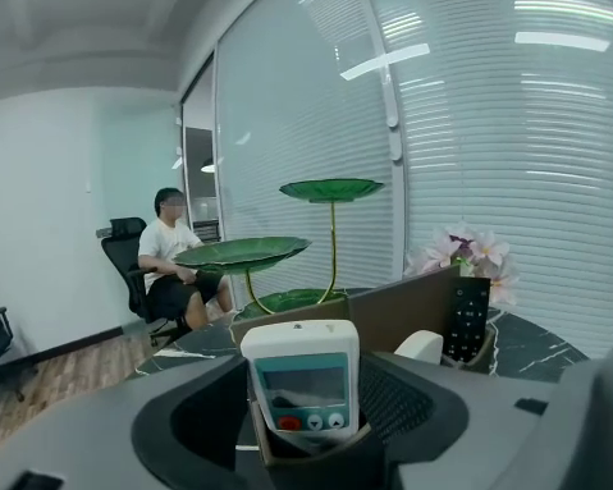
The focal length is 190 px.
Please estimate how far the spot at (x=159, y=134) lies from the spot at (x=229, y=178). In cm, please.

134.6 centimeters

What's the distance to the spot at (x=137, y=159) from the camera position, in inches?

56.8 inches

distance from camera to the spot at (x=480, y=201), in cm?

39.7 centimeters

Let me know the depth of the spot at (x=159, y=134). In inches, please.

61.4 inches

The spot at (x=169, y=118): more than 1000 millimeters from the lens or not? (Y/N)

Y

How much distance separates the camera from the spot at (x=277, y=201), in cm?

86.6 centimeters

